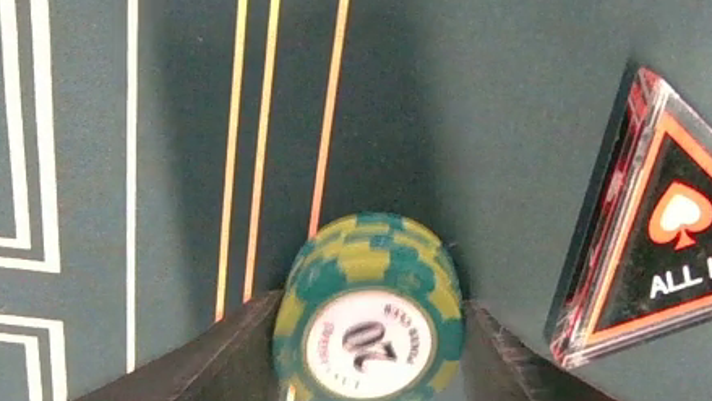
(1) Is the dark triangular marker on the left or right of the gripper as seen in the photo?
Solution: Right.
(2) if the hand moves 2 centimetres straight ahead, does it still fall short of the dark triangular marker
Solution: No.
